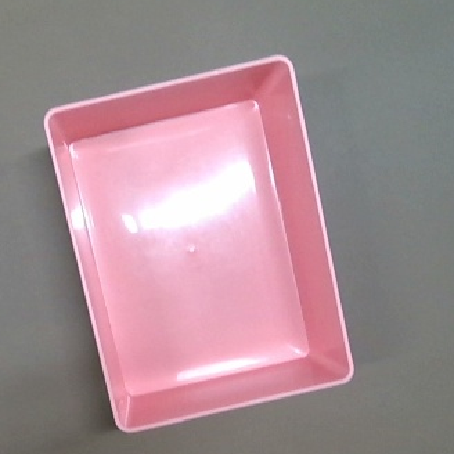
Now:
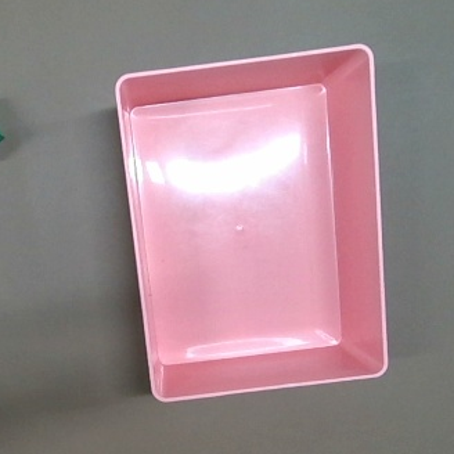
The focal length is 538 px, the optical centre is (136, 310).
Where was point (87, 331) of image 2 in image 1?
[50, 370]
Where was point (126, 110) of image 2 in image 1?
[62, 144]
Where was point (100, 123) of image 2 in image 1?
[41, 161]
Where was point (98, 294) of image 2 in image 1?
[57, 331]
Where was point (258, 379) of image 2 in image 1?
[225, 400]
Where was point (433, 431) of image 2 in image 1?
[417, 434]
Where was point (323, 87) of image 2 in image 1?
[255, 103]
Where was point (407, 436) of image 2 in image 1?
[391, 443]
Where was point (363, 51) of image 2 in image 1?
[282, 62]
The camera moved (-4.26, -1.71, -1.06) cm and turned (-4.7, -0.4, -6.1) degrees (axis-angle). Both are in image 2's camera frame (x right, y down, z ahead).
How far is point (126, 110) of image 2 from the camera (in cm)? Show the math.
Match in image 1: (62, 144)
Lens distortion: small
With the camera's turn undone = (62, 144) rotated by (4.7, 0.4, 6.1) degrees = (85, 88)
Shift in x = 85 - 126 = -41 px
Pixels from centre = 85 - 136 = -51 px
Depth = (focal length * move right - pixels from centre * move ahead) / shift = (538 * (-4.26) - (-51) * (-1.06)) / (-41) = (-2291.88 - 54.06) / (-41) = -2345.94 / (-41) = 57.2 cm
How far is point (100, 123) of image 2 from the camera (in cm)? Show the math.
Match in image 1: (41, 161)
Lens distortion: small
With the camera's turn undone = (41, 161) rotated by (4.7, 0.4, 6.1) degrees = (61, 103)
Shift in x = 61 - 100 = -39 px
Pixels from centre = 61 - 136 = -75 px
Depth = (focal length * move right - pixels from centre * move ahead) / shift = (538 * (-4.26) - (-75) * (-1.06)) / (-39) = (-2291.88 - 79.5) / (-39) = -2371.38 / (-39) = 60.8 cm
